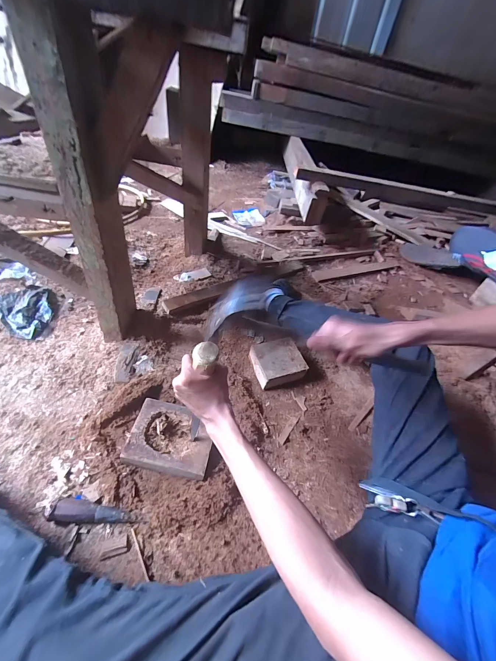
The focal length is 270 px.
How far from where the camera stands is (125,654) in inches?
10.58

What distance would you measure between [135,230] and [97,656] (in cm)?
139.6

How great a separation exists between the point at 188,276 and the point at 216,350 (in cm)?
72.2

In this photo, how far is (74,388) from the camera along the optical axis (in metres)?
0.69

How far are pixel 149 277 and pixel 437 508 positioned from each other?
1086 millimetres

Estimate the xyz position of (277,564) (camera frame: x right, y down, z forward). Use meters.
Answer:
(0.031, 0.250, 0.291)

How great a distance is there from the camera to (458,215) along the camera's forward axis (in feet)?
6.11

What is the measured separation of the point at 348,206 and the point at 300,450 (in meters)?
1.54

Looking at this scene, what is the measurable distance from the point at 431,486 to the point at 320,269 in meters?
0.97

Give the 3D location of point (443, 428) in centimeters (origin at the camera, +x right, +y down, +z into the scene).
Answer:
(36.3, 18.2, 51.5)

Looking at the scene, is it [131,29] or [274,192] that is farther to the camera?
[274,192]

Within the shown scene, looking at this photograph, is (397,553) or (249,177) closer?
(397,553)

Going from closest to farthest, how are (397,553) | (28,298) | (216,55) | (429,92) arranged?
1. (397,553)
2. (216,55)
3. (28,298)
4. (429,92)

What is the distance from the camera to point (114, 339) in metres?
0.75

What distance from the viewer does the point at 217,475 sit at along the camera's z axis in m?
0.58

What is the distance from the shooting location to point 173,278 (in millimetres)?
1082

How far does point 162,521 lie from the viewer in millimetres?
512

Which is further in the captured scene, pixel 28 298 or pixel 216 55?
pixel 28 298

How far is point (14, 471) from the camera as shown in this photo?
0.55m

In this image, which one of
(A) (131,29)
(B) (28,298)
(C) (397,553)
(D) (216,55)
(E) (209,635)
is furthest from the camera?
(B) (28,298)

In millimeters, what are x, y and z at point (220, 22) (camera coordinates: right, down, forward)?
(-40, -435, 380)

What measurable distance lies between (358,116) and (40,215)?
212.9cm

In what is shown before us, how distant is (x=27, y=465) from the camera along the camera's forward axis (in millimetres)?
562
